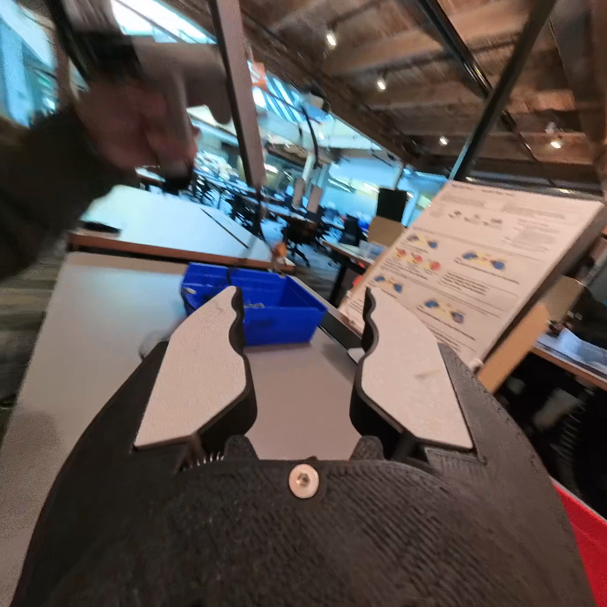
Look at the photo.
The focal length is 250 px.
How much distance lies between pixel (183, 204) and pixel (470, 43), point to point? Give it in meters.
3.828 meters

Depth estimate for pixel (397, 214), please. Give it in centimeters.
202.4 centimeters

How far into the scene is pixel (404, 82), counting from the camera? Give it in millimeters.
4669 millimeters

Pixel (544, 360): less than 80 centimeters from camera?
No

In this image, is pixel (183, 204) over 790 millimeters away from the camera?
Yes

